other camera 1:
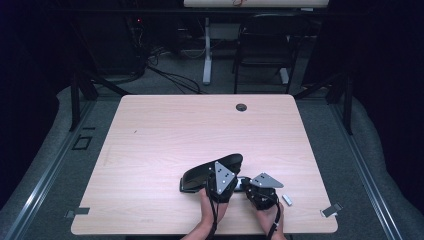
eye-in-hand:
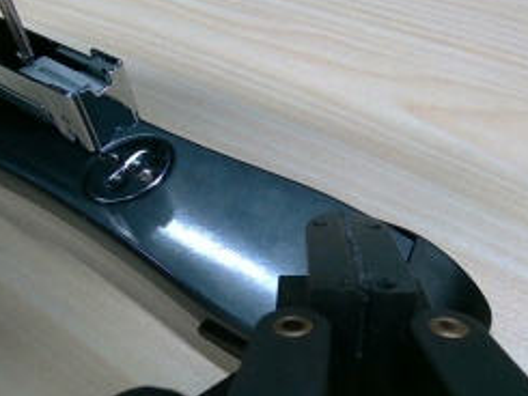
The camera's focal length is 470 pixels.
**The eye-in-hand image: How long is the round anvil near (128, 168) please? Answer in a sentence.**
The estimate for the length of the round anvil near (128, 168) is 1.0 inches.

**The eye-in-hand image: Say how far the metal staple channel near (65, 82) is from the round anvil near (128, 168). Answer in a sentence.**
Measured point to point, the metal staple channel near (65, 82) and the round anvil near (128, 168) are 1.1 inches apart.

